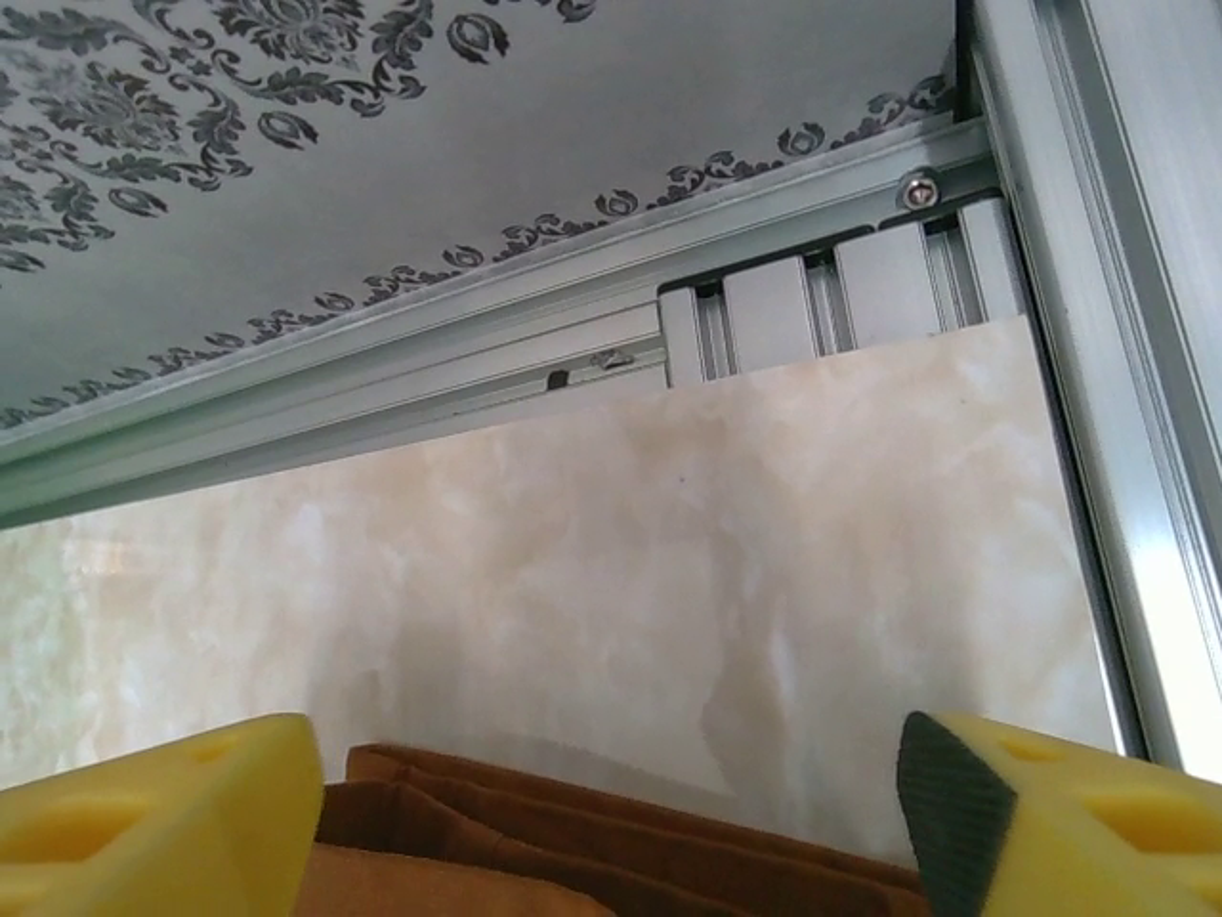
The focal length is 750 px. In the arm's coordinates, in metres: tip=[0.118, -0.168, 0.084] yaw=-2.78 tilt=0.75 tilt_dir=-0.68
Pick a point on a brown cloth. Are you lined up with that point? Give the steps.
Brown cloth: at (642, 858)
Spot straight below the gripper: (771, 685)
Offset right in the image ~ -0.028 m
Offset up in the image ~ -0.037 m
Image right, in the arm's axes = (cos(yaw), sin(yaw)) = (cos(-2.78), sin(-2.78)) = (-0.935, -0.354)
Image up, in the arm's axes = (-sin(yaw), cos(yaw)) = (0.354, -0.935)
Move = offset right * image right + offset up * image up = -0.028 * (-0.935, -0.354) + (-0.037) * (0.354, -0.935) = (0.013, 0.045) m
Target = tip + move = (0.118, -0.168) + (0.013, 0.045) = (0.131, -0.123) m
Distance to move = sqrt(0.013**2 + 0.045**2) = 0.047 m
Lined up (within 0.02 m)? 0.047 >= 0.02, so no
